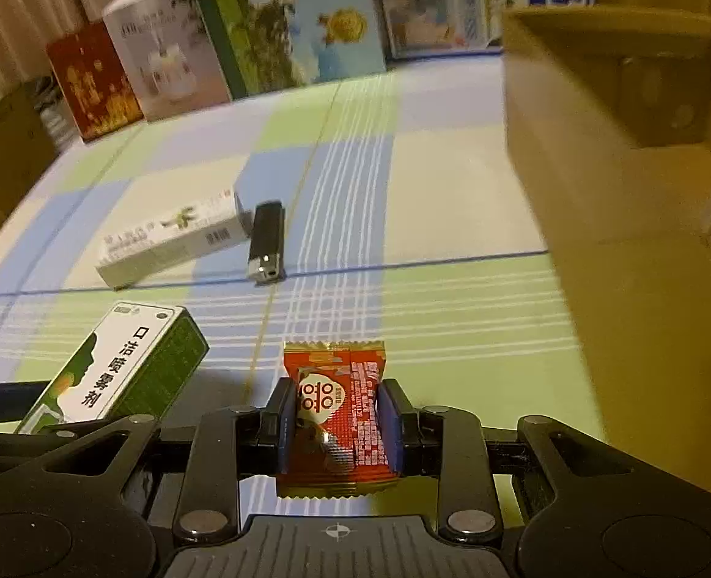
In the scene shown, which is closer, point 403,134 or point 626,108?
point 626,108

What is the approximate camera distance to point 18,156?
1.011 metres

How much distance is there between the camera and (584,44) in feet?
0.915

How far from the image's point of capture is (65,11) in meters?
1.122

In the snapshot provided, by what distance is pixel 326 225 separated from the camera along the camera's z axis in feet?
1.131

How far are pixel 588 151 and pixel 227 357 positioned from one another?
0.230 meters

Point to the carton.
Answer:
(644, 175)

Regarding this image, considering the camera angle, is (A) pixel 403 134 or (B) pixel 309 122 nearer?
(A) pixel 403 134

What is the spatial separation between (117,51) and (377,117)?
36.0 centimetres

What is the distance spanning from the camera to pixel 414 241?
31.6 cm

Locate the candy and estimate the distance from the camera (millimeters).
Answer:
[338, 420], 138 millimeters

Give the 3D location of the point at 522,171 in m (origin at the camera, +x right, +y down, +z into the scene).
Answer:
(0.125, -0.087, 0.319)

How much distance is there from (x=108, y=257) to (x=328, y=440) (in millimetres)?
279

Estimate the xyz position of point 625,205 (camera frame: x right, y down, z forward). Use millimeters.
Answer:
(99, -30, 146)

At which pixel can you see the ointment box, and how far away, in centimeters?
[173,243], 33.1 centimeters

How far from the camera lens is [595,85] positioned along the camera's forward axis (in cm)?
30.3

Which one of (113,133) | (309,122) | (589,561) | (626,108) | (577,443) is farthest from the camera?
(113,133)

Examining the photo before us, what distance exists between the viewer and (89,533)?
0.048 m

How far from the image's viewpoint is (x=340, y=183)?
37.9 cm

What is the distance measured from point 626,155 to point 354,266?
0.202 metres
